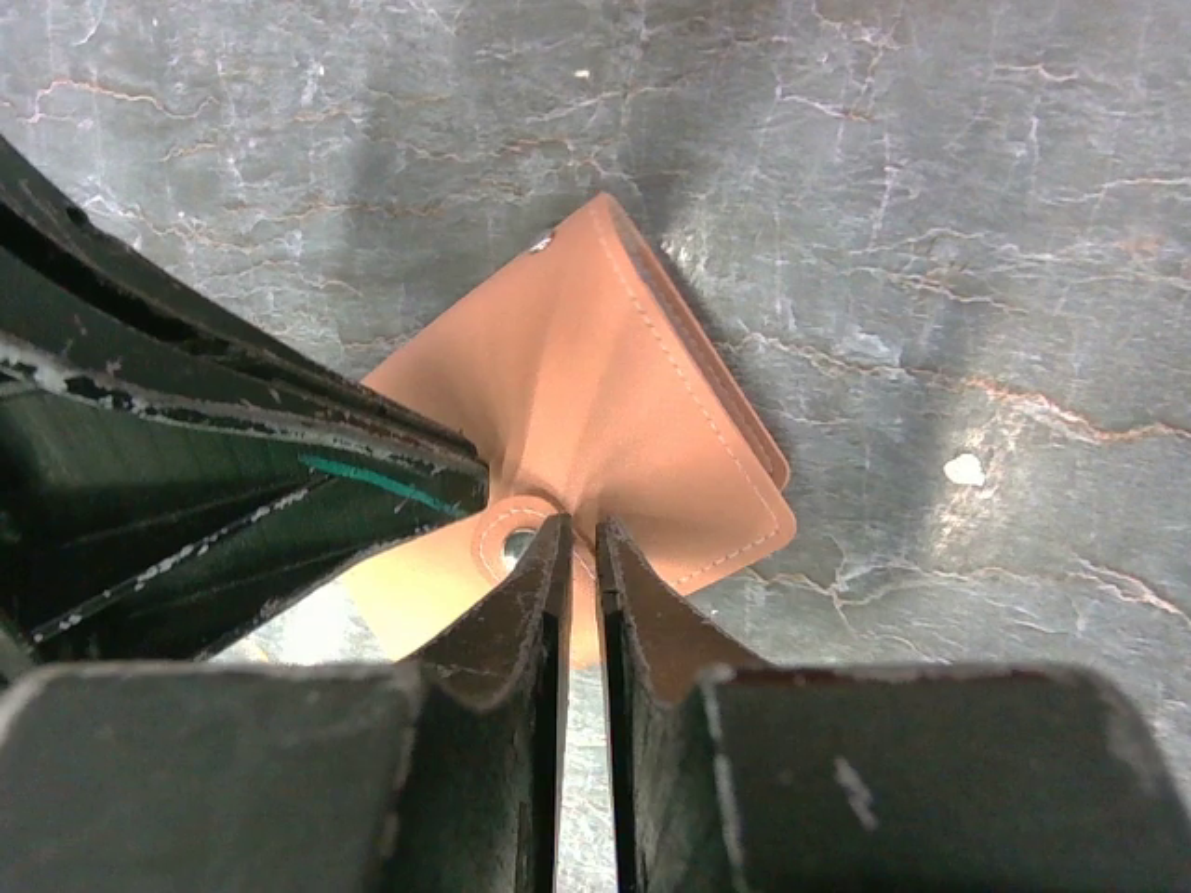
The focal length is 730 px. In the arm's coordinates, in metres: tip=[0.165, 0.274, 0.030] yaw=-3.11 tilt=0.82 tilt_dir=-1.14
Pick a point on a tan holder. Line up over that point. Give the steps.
Tan holder: at (585, 382)
Going straight down, the gripper lands at: (618, 512)
Gap right in the image: about 0.000 m
Gap up in the image: about 0.031 m
Image right, in the arm's axes = (cos(yaw), sin(yaw)) = (cos(-3.11), sin(-3.11)) = (-1.000, -0.032)
Image up, in the arm's axes = (-sin(yaw), cos(yaw)) = (0.032, -1.000)
Move = gap right * image right + gap up * image up = 0.000 * (-1.000, -0.032) + 0.031 * (0.032, -1.000) = (0.001, -0.031) m
New position = tip + move = (0.165, 0.274) + (0.001, -0.031) = (0.166, 0.243) m
Distance to move = sqrt(0.001^2 + (-0.031)^2) = 0.031 m
Lined up to begin with (within 0.02 m)? 0.031 >= 0.02, so no
